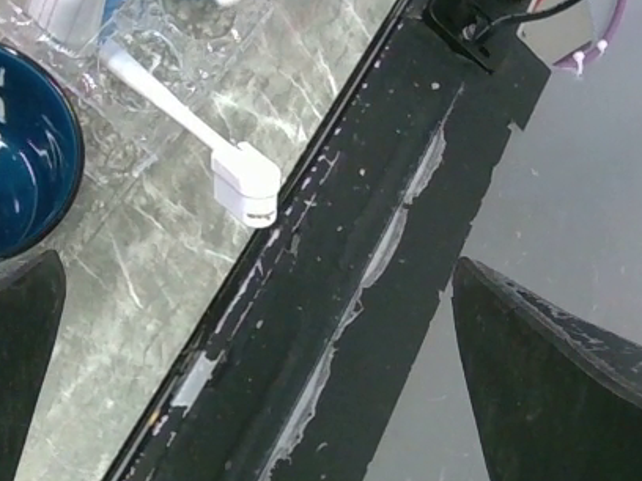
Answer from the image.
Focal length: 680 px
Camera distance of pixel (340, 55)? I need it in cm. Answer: Estimated at 43.8 centimetres.
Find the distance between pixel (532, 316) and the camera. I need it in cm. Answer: It's about 10.8 centimetres away.
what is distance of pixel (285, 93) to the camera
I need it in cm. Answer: Roughly 41.3 centimetres.
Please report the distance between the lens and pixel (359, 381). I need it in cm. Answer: I'd say 39.8 centimetres.
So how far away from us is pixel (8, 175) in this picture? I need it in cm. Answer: Pixel (8, 175) sits about 30.6 centimetres away.
